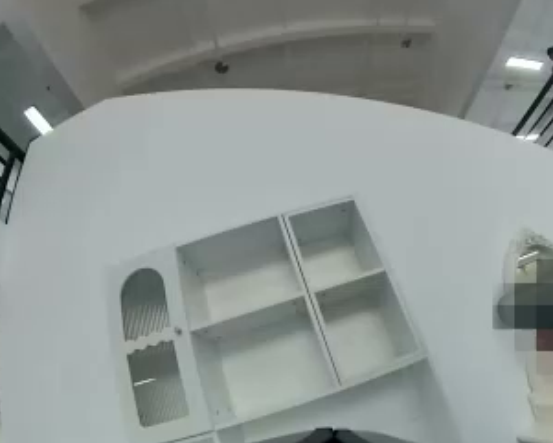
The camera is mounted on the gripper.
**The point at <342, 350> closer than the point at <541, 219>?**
yes

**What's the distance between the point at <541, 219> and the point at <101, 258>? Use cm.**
234.8 centimetres

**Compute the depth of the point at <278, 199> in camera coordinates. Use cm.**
137.0 centimetres

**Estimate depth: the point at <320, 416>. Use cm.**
82.9 centimetres

